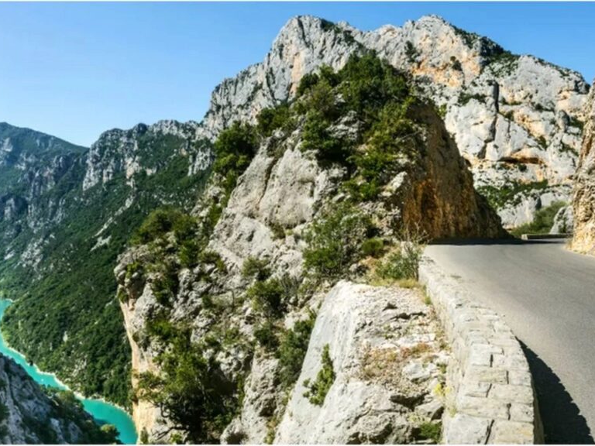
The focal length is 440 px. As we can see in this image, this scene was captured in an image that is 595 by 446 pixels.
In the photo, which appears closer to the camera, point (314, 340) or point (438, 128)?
point (314, 340)

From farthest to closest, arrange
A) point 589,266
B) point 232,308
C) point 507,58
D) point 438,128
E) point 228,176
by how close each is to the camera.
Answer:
1. point 507,58
2. point 228,176
3. point 438,128
4. point 232,308
5. point 589,266

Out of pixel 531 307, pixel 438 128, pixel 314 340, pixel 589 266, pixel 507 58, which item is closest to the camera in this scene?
pixel 531 307

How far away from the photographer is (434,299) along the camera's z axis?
349 inches

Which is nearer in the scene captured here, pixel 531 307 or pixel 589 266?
pixel 531 307

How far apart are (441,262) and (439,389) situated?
1005 centimetres

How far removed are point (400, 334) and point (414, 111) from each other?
21813 millimetres

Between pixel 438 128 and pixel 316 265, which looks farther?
pixel 438 128

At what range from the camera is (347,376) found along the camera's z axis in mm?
7492

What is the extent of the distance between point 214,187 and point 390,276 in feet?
88.9

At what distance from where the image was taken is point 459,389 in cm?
548

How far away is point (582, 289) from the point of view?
35.9 feet

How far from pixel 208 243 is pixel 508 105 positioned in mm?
64803

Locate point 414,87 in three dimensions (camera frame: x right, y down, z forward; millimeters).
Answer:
(8023, -9263, 30509)

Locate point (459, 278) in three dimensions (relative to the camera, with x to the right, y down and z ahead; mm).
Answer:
(4607, 1575, 12688)

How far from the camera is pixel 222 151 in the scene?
3722 cm

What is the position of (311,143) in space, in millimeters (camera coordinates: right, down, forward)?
(775, -4373, 24397)

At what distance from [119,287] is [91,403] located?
5743 cm

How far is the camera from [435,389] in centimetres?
652

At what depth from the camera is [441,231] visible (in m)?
26.3

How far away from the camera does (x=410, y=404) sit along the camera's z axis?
21.4 feet

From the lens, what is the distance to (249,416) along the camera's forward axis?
1583 cm

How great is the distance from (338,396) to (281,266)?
45.1ft
